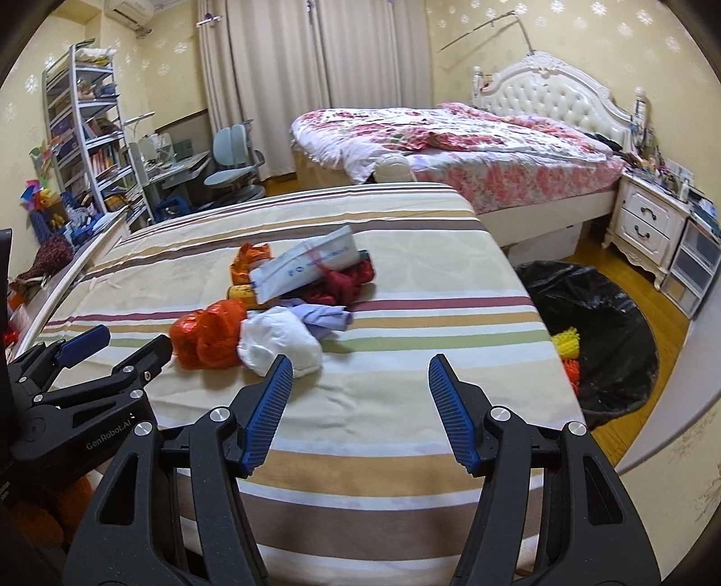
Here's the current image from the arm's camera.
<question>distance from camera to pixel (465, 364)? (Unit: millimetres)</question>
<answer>~175 millimetres.</answer>
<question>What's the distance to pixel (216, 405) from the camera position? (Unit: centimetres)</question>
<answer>~16.2 centimetres.</answer>
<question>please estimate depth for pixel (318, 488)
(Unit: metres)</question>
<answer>~0.120 metres.</answer>
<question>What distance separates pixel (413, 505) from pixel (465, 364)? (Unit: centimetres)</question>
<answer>~10.0 centimetres.</answer>
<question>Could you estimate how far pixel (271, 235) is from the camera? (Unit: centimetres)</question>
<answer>~35.1 centimetres.</answer>
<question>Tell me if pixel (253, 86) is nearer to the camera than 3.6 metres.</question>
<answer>Yes.</answer>
